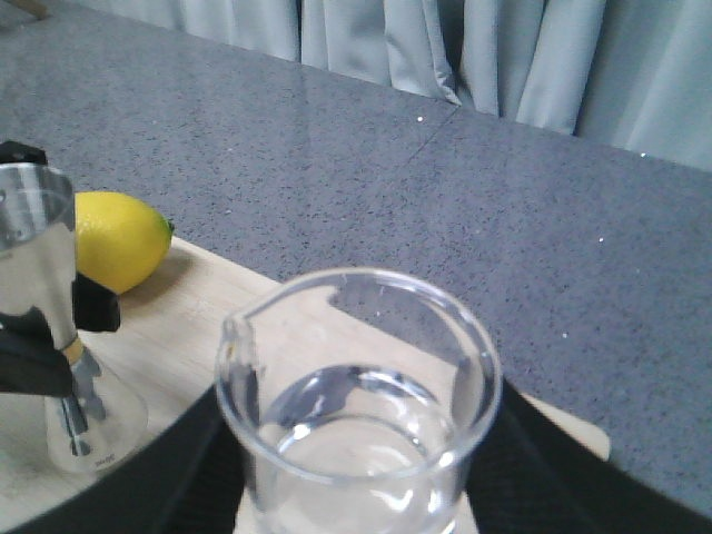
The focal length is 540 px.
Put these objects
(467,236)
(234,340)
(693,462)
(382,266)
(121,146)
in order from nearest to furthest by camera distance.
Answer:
1. (234,340)
2. (693,462)
3. (382,266)
4. (467,236)
5. (121,146)

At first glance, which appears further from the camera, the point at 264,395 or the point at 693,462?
the point at 693,462

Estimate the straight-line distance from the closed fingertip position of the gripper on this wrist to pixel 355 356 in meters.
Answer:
0.010

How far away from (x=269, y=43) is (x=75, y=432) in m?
0.553

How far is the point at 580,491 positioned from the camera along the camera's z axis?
0.227 feet

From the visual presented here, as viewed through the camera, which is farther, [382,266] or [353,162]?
[353,162]

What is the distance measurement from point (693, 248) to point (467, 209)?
0.172m

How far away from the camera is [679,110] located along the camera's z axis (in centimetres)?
48.1

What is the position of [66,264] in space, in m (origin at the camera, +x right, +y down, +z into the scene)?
(-0.091, 0.003, 0.169)

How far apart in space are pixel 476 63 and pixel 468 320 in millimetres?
489

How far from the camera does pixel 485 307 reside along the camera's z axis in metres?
0.369

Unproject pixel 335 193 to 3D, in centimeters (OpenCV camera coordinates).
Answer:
(-2.1, -5.3, 46.1)

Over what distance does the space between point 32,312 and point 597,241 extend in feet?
1.254

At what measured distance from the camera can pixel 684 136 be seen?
19.40 inches

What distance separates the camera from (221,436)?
0.088 m

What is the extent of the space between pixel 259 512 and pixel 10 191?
0.140 metres

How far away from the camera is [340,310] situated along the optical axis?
0.378ft

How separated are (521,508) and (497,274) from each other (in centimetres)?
32.5

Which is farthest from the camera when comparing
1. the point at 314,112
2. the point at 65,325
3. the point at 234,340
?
the point at 314,112

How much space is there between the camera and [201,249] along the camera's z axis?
14.85 inches

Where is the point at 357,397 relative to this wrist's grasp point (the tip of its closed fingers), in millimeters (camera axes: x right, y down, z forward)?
(-1, 1, 9)

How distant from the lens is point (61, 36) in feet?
2.272

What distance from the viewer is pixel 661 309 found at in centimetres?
37.3

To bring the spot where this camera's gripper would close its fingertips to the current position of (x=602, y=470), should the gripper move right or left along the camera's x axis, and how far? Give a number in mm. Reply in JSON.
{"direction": "right", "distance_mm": 32}

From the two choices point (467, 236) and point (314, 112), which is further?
point (314, 112)

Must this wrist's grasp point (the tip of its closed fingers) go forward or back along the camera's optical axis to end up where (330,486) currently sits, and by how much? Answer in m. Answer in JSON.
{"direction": "back", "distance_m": 0.039}

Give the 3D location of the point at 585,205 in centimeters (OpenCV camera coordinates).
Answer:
(18.8, -4.2, 45.8)
